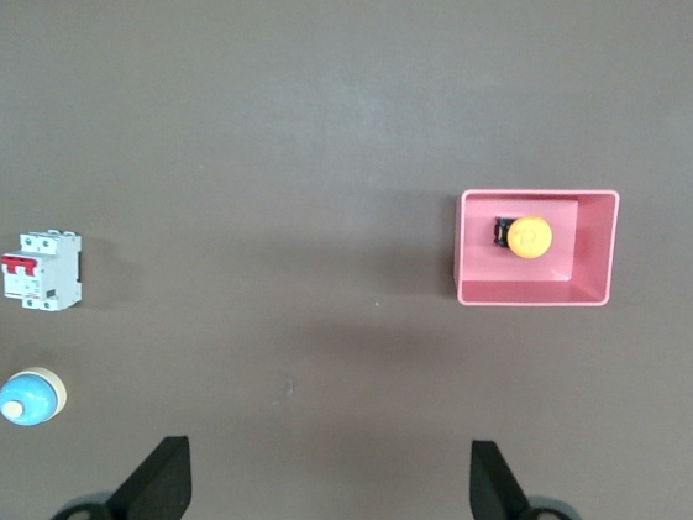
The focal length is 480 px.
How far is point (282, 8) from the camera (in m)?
0.469
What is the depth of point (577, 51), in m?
0.473
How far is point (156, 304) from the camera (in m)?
0.534
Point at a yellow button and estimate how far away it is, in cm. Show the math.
Location: (529, 232)
Opposite edges: (508, 237), (551, 237)
Span in the image = 551 − 508 = 43 px
Physical span ≈ 3.9 cm
Depth = focal length × physical span ÷ span in the image = 480 × 3.9 ÷ 43 = 43.5 cm
